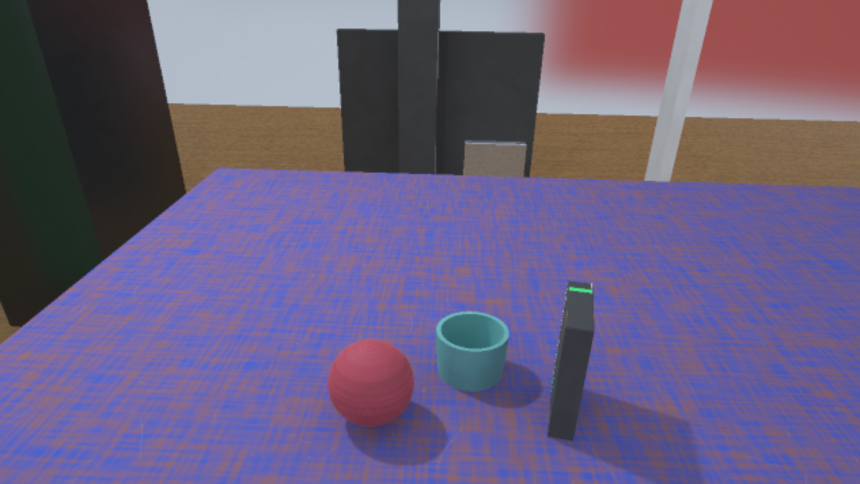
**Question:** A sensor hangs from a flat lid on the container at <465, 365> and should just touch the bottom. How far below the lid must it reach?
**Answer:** About 2.9 centimetres.

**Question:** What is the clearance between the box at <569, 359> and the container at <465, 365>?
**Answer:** About 3.4 centimetres.

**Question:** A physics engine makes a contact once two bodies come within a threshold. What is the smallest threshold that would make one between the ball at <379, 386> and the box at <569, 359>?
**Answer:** About 8.7 centimetres.

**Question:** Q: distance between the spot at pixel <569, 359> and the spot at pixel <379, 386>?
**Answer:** About 11.2 centimetres.

